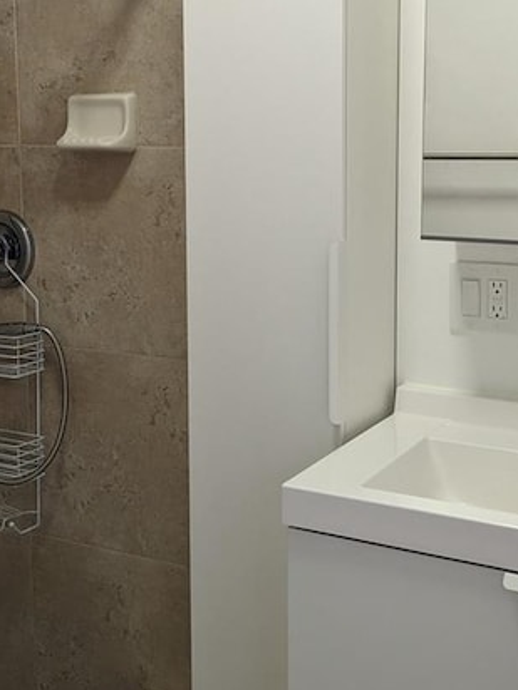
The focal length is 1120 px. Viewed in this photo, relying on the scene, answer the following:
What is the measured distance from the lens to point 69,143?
2320 millimetres

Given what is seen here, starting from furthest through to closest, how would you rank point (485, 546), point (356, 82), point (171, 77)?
point (171, 77) → point (356, 82) → point (485, 546)

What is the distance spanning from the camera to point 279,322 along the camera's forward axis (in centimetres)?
189

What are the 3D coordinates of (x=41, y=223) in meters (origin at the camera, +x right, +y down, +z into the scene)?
(-0.49, -0.27, 2.49)

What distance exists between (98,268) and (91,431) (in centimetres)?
37

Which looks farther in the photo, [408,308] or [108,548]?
[108,548]

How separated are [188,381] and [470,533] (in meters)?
0.76

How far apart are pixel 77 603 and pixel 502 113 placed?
149 centimetres

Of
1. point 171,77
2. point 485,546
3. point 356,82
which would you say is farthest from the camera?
point 171,77

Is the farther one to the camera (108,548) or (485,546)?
(108,548)

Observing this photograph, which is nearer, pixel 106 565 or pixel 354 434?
pixel 354 434

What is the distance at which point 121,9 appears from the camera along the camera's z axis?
7.51 feet

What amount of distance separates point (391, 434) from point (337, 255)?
0.33m

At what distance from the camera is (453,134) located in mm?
1862

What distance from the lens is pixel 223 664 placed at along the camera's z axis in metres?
2.05

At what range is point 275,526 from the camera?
1.96 metres

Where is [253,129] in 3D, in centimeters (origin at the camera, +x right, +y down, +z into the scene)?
(-1, -36, 184)

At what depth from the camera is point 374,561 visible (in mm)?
1615

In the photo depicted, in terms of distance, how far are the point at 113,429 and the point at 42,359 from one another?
0.77 feet

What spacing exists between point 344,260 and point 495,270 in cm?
29

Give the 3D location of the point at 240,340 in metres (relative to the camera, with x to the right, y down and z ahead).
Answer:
(-0.03, -0.01, 1.93)

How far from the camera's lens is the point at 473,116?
6.03 ft

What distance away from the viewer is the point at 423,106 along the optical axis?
6.23ft
